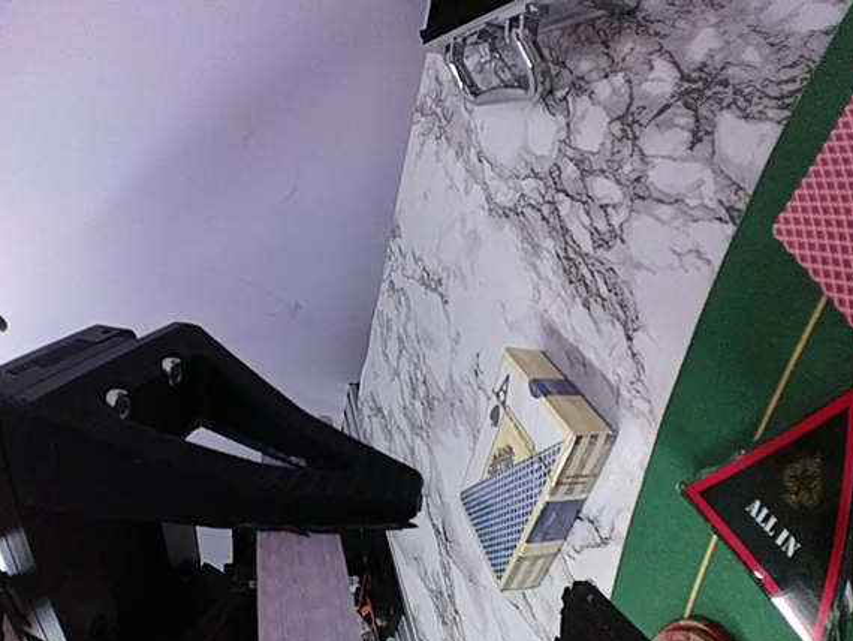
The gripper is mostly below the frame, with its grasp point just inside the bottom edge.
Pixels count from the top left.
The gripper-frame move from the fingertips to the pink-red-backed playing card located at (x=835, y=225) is 10.4 cm to the right, 7.5 cm up and 3.6 cm forward.
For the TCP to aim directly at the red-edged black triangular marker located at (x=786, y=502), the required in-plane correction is 8.9 cm to the right and 1.4 cm up.
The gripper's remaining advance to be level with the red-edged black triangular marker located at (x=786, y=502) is 0.9 cm.
